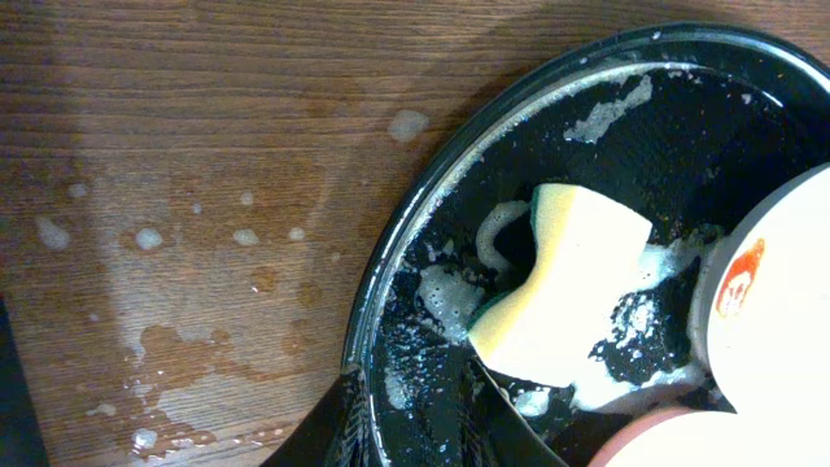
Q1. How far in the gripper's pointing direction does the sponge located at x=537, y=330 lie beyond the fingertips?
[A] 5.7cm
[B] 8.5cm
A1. [B] 8.5cm

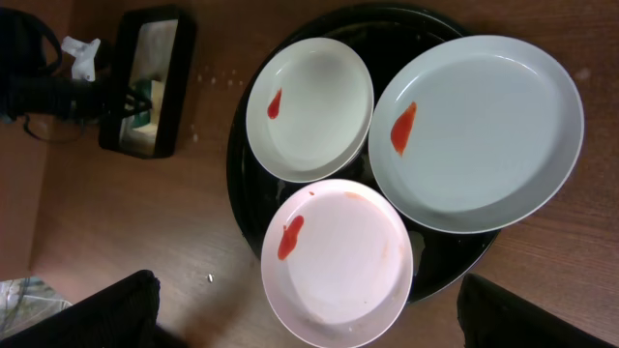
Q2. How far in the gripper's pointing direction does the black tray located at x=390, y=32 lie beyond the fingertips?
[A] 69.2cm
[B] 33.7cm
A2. [B] 33.7cm

